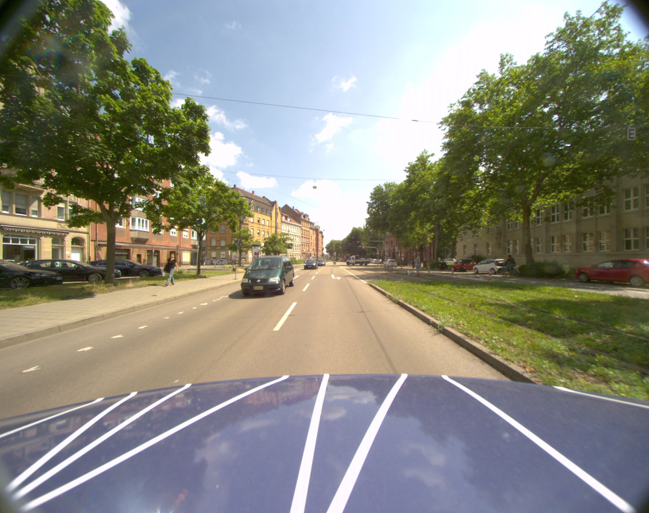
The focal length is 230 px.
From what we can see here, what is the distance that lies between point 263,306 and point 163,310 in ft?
11.3

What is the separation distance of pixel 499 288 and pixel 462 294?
3662 mm

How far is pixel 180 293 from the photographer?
10.7 meters

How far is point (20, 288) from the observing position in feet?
33.6

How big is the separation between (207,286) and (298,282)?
5500mm

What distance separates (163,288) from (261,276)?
630 centimetres

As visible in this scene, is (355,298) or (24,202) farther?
(24,202)

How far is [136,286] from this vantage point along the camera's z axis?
1171 cm

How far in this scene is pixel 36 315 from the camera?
6.49 m

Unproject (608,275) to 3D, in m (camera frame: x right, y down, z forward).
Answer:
(15.86, 1.09, 12.66)

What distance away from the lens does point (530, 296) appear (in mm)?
8911

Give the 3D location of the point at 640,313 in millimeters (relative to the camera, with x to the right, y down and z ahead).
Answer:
(8656, 1566, 6189)

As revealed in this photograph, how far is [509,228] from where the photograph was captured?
33.6 metres

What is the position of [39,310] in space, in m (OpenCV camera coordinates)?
(-8.57, 1.64, 7.01)

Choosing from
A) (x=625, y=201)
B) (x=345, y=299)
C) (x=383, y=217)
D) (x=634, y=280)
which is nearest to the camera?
(x=345, y=299)

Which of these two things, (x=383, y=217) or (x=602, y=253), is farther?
(x=383, y=217)

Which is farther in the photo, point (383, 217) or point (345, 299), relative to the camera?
point (383, 217)

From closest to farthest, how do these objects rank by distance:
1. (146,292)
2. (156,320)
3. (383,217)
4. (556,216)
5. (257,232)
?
1. (156,320)
2. (146,292)
3. (556,216)
4. (383,217)
5. (257,232)

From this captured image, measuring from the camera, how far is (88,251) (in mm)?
25103

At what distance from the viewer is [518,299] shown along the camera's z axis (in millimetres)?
7762

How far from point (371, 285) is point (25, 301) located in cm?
1339

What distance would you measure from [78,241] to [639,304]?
132 feet

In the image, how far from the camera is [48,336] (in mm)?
5135
